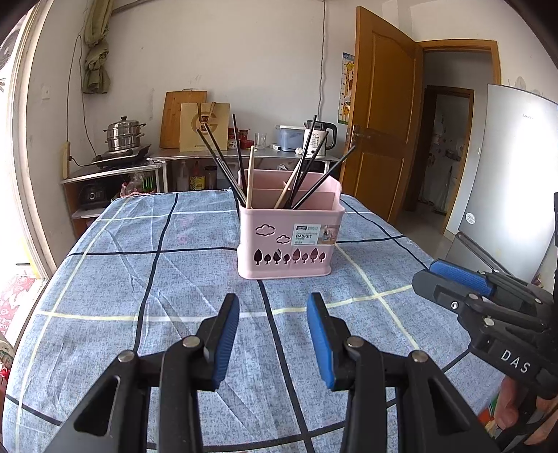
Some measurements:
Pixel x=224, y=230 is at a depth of 43 centimeters.
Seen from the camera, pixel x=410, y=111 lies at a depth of 143 centimeters.
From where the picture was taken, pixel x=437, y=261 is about 15 centimeters away.
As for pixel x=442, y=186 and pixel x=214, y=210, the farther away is pixel x=442, y=186.
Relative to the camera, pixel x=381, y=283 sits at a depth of 33 centimeters.
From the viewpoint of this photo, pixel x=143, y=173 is 111 centimeters away.
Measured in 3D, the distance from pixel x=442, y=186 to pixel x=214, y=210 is 403 centimeters.
